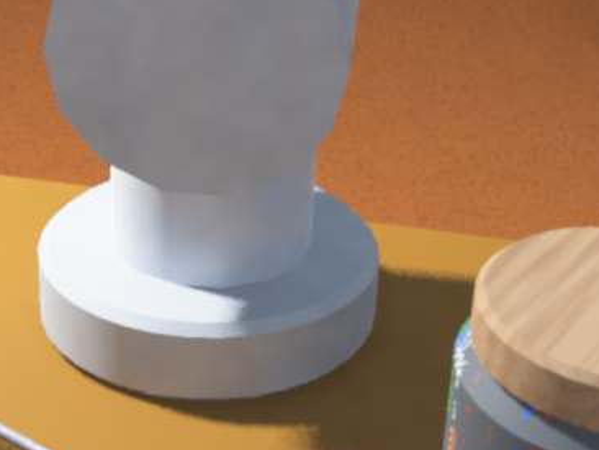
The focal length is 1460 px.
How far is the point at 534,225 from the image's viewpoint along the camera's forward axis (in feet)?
6.792

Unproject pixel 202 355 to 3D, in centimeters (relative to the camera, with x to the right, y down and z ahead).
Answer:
(-3.6, 4.8, 54.0)

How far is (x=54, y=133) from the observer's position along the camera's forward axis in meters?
2.258

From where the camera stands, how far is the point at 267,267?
563mm

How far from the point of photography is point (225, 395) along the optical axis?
549 millimetres

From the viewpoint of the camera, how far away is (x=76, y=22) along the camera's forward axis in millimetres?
494

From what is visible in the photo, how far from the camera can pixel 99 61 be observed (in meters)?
0.500

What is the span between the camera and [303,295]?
1.829 ft

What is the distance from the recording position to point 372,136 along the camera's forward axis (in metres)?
2.305

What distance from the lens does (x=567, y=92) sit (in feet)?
8.218
